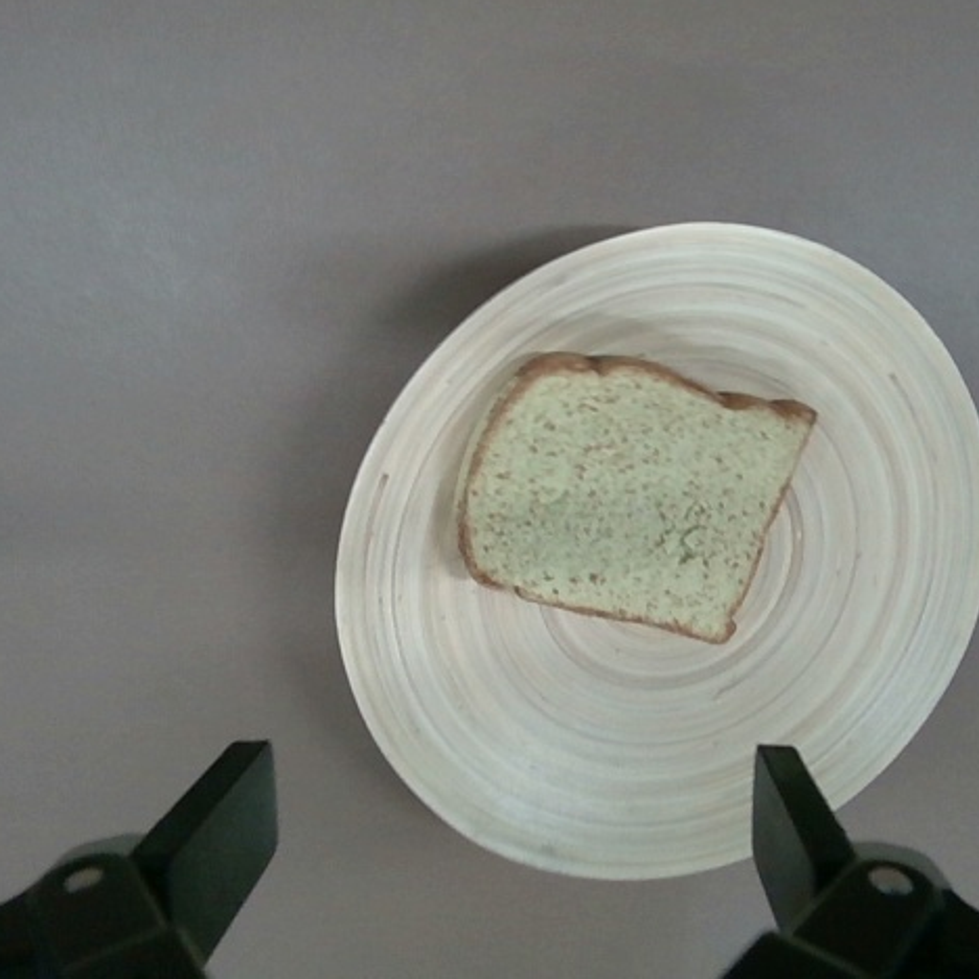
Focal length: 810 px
The TCP reaches the bread after a tool-frame translation of 0.036 m to the right, 0.046 m up and 0.182 m forward.
To line the gripper up with the plate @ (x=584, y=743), it needs to move 0.019 m to the right.
The axial distance from the jaws to the plate is 0.220 m.
